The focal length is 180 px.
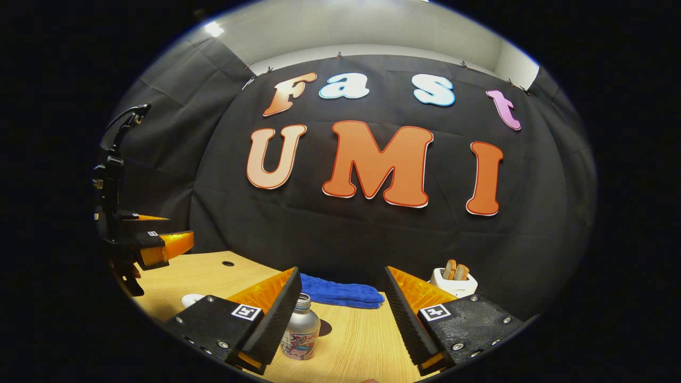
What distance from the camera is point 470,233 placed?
41.9cm

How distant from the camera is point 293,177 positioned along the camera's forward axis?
0.599 meters

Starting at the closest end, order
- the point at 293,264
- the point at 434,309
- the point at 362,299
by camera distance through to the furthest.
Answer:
the point at 434,309, the point at 362,299, the point at 293,264

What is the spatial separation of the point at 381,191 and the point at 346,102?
487mm

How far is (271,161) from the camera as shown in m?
0.644

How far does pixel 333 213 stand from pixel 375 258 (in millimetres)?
216

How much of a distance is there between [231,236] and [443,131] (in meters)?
0.999

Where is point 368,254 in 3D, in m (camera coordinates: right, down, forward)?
(0.085, 0.213, 0.514)

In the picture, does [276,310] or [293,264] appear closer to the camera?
[276,310]

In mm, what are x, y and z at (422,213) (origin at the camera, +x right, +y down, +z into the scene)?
(245, 59, 477)

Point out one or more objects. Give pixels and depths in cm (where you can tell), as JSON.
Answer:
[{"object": "blue towel", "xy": [340, 292], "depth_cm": 46.5}, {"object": "worktop", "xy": [362, 340]}, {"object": "water bottle", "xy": [301, 329]}, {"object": "toaster", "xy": [454, 285], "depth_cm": 29.7}]

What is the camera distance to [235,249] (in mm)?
631

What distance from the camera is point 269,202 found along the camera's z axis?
0.606 metres

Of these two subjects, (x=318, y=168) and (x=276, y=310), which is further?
(x=318, y=168)

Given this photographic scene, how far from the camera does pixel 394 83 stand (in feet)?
2.117

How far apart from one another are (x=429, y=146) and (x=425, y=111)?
20.7 centimetres

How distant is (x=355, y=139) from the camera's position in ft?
1.880

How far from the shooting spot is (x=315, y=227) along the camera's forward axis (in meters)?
0.558
